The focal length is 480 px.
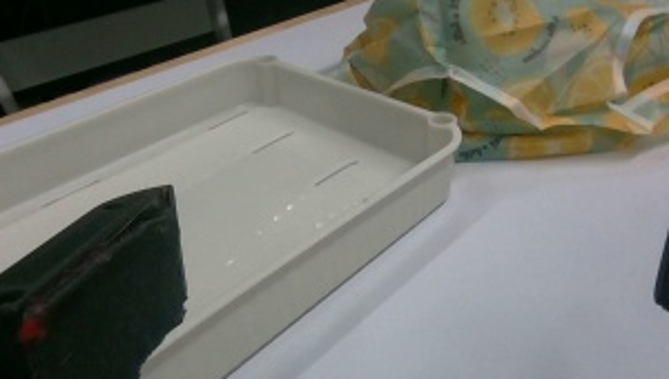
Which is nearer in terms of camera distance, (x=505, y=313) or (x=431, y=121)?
(x=505, y=313)

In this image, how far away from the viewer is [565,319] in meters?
0.199

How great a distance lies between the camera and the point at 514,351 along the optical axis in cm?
19.1

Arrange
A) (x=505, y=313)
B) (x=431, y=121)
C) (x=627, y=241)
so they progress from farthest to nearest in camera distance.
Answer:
(x=431, y=121) > (x=627, y=241) > (x=505, y=313)

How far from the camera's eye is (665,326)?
7.50 inches

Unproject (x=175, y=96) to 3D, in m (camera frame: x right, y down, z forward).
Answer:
(-0.111, -0.065, 0.349)

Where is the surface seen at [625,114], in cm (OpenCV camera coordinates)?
(17.7, -4.6, 27.9)

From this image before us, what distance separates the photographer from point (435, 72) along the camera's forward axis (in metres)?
0.284

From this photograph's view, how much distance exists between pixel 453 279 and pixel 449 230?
3.5 centimetres

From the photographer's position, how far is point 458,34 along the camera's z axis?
279mm

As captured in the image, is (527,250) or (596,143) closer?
(527,250)

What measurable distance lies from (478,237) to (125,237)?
20.4 centimetres

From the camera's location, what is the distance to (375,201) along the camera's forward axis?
22.0cm

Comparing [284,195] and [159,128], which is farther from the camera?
[159,128]

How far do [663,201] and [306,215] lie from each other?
20.0 cm

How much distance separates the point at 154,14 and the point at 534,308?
1.823 meters

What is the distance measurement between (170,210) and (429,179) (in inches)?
7.05

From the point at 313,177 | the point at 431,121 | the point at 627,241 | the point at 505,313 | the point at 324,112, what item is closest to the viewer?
the point at 505,313

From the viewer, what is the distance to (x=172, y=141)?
35.3 centimetres

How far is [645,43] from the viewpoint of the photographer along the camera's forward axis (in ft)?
0.960

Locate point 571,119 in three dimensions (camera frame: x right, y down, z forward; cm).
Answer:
(14.3, -4.2, 28.0)

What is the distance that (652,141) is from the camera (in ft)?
0.993

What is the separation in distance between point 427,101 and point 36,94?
5.551 feet
